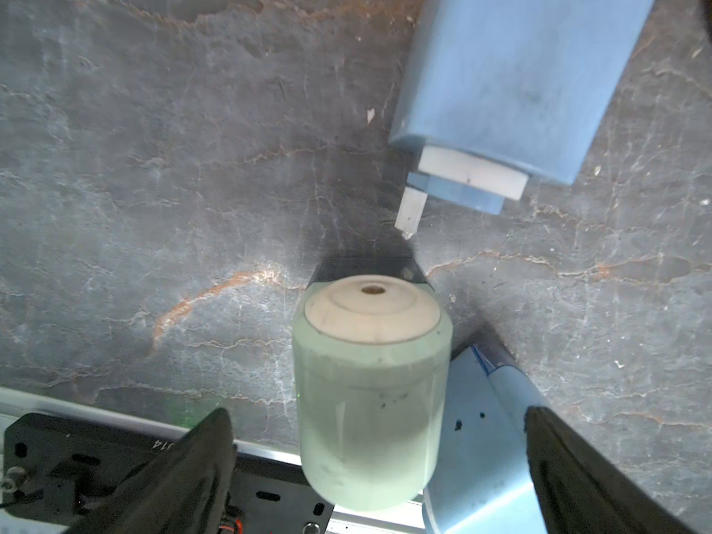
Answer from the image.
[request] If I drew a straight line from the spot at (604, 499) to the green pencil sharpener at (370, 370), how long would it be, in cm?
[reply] Straight line: 5.7 cm.
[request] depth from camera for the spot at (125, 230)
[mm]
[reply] Around 163 mm.
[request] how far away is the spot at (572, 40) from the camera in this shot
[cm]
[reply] 7.0 cm.
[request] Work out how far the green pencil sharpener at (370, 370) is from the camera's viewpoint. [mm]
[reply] The green pencil sharpener at (370, 370) sits about 83 mm away.
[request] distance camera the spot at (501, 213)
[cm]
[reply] It's roughly 16.0 cm from the lens.
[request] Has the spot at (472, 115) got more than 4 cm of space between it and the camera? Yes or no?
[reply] yes
